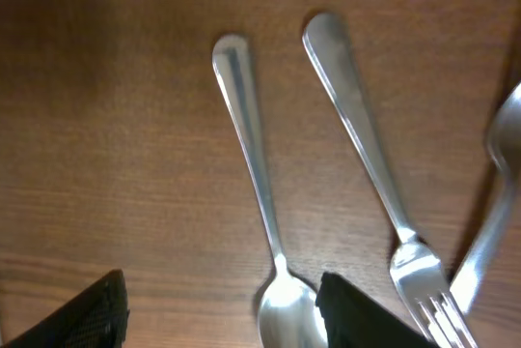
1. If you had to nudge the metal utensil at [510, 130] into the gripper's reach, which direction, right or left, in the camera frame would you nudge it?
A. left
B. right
A.
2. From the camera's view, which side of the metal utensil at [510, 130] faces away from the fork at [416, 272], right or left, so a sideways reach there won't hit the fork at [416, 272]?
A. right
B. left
A.
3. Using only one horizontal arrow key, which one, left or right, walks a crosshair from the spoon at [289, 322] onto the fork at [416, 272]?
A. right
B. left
A.
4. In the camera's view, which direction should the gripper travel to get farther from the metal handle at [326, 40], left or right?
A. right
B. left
B.
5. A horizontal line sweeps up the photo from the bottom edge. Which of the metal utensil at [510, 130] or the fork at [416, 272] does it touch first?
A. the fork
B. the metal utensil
A.
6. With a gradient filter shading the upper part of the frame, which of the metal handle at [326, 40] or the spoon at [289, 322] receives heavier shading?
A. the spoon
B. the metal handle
B.
